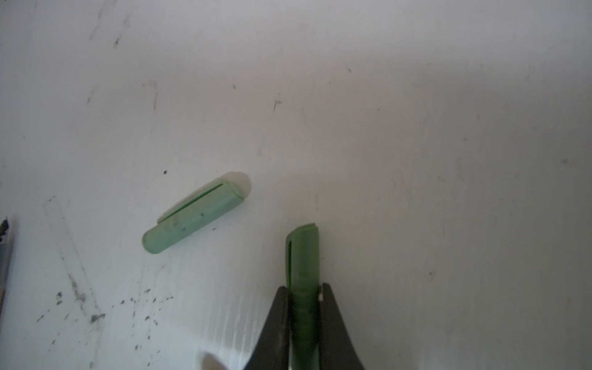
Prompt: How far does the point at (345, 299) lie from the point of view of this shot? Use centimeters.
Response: around 9.8 cm

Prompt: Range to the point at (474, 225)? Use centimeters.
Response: around 9.1 cm

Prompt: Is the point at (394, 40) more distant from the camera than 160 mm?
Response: no

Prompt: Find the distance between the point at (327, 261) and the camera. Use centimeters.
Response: around 10.1 cm

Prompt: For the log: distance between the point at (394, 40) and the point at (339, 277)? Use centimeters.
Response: around 11.6 cm

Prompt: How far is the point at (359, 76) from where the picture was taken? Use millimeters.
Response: around 109 mm

